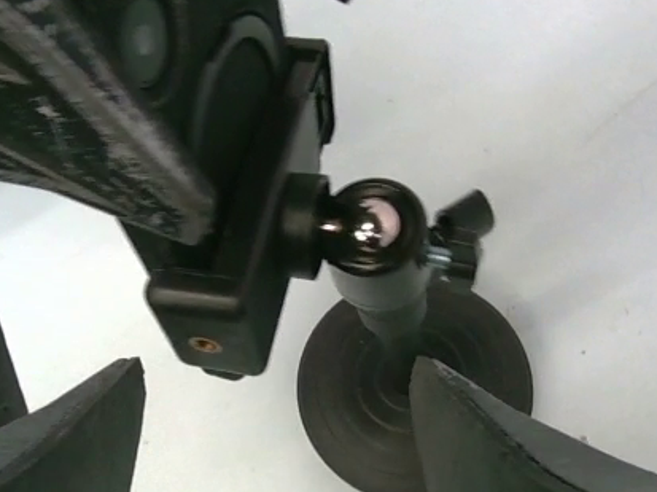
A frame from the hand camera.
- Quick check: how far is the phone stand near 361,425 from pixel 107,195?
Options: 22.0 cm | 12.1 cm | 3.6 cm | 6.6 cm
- 22.0 cm
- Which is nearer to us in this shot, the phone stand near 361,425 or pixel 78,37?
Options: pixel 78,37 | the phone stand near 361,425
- pixel 78,37
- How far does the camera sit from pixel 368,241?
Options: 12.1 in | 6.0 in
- 6.0 in
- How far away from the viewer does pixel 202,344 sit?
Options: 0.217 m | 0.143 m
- 0.143 m
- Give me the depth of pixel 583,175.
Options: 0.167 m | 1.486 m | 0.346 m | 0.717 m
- 0.346 m
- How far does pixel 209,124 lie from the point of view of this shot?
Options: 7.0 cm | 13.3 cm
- 13.3 cm
